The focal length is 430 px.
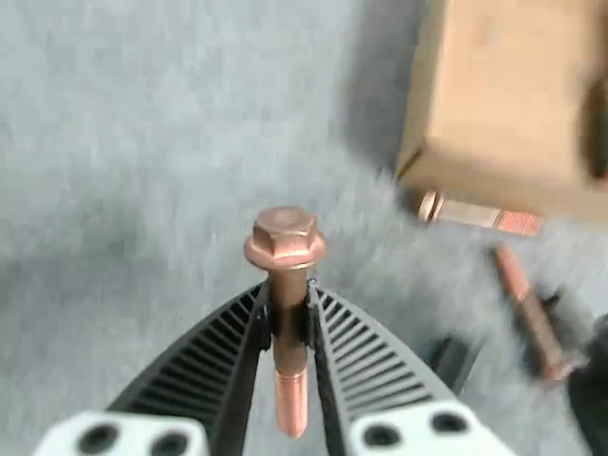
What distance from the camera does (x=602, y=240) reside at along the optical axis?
0.244 m

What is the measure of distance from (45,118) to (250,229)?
0.423 feet

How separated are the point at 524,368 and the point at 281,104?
19.4 cm

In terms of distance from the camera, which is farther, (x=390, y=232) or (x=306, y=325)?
(x=390, y=232)

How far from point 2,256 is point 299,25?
0.682ft

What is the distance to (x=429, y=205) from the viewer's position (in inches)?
9.17

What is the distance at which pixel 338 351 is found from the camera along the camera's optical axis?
0.096m

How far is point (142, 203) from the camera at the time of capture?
229mm

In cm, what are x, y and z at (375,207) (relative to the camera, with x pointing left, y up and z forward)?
(-4.0, 1.2, 23.8)

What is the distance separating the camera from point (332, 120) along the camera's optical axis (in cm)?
24.8

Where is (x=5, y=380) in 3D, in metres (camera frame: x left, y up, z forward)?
(0.142, -0.072, 0.202)

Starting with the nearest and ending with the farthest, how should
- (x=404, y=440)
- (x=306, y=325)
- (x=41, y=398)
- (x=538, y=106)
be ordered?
(x=404, y=440), (x=306, y=325), (x=41, y=398), (x=538, y=106)

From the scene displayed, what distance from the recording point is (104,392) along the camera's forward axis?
204mm

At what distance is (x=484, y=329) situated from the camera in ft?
0.742

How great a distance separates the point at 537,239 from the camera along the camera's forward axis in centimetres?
24.1

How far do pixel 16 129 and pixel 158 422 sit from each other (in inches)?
8.80

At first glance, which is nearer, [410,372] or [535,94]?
[410,372]
